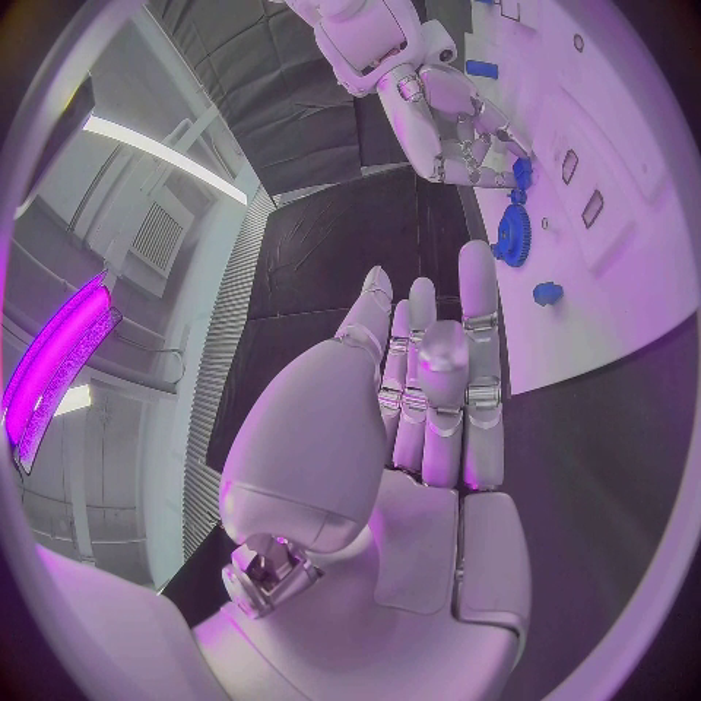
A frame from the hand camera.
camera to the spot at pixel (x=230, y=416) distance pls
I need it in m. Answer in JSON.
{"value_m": 1.008}
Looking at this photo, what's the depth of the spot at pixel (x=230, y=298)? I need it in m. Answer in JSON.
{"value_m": 1.289}
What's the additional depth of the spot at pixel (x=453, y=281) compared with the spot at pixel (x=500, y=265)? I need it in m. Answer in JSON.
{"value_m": 0.490}
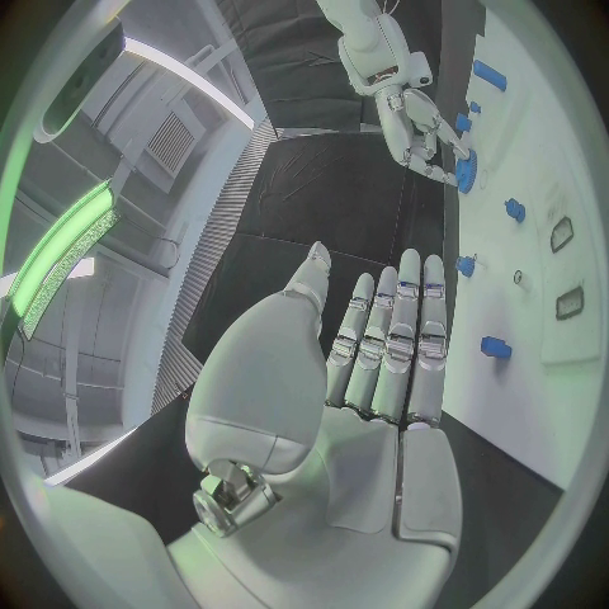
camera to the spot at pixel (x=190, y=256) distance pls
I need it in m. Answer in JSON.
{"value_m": 1.367}
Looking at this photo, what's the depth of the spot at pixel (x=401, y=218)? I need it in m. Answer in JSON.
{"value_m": 0.683}
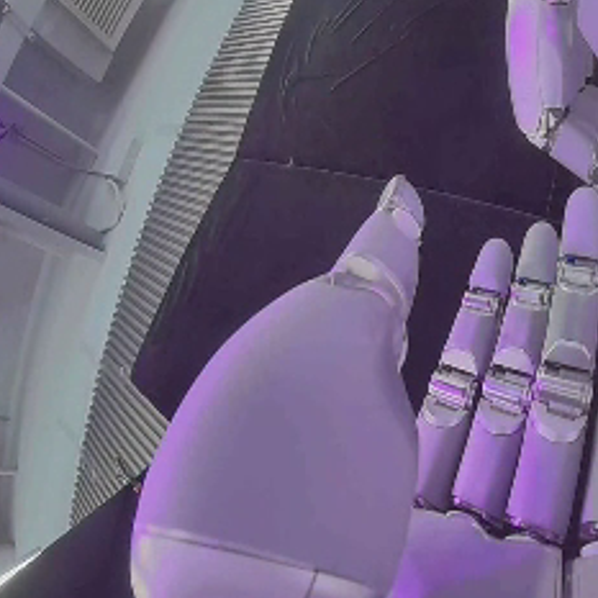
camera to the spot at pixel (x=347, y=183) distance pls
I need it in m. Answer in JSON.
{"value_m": 0.896}
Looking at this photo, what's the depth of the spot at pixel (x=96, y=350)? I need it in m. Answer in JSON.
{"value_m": 1.652}
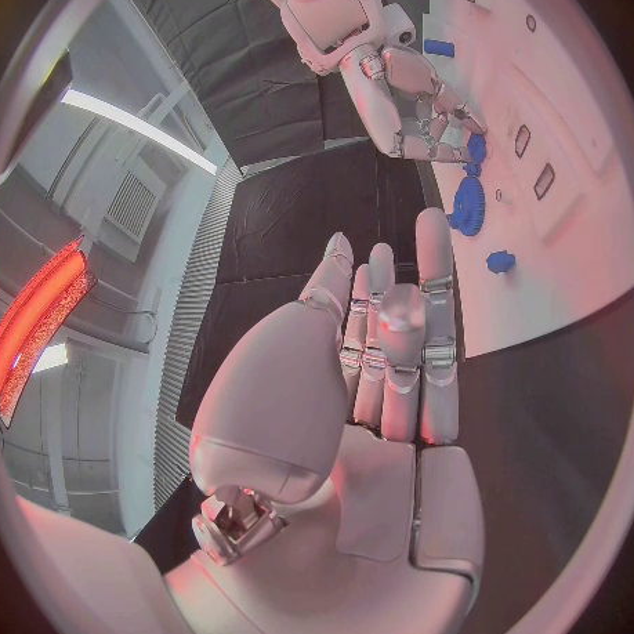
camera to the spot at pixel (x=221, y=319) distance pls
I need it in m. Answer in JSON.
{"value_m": 1.028}
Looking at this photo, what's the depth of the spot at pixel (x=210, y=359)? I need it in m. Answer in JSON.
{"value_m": 0.997}
